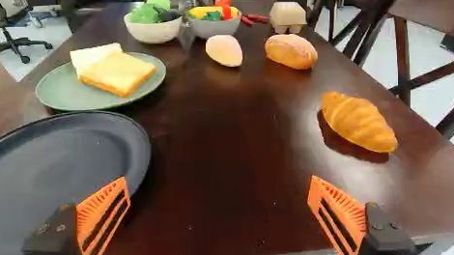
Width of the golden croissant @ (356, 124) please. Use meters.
0.066
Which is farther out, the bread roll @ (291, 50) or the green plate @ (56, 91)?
bread roll
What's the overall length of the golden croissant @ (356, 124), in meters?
0.139
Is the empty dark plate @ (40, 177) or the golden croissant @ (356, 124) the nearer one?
empty dark plate
